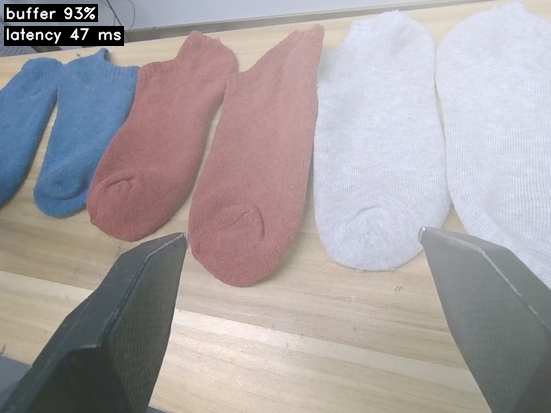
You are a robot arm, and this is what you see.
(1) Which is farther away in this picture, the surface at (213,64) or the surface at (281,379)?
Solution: The surface at (213,64).
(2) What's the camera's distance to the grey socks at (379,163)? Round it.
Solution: Roughly 20 cm.
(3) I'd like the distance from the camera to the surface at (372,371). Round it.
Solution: Roughly 16 cm.
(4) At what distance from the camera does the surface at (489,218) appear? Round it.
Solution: Roughly 16 cm.
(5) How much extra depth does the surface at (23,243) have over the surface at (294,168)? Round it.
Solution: Roughly 6 cm.
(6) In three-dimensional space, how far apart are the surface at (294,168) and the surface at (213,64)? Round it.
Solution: Roughly 13 cm.
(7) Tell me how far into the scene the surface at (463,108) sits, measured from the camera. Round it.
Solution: Roughly 20 cm.
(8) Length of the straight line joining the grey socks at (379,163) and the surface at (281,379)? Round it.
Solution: Roughly 13 cm.
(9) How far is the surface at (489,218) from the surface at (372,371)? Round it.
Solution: Roughly 9 cm.
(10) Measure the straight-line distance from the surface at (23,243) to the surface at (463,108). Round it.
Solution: Roughly 34 cm.
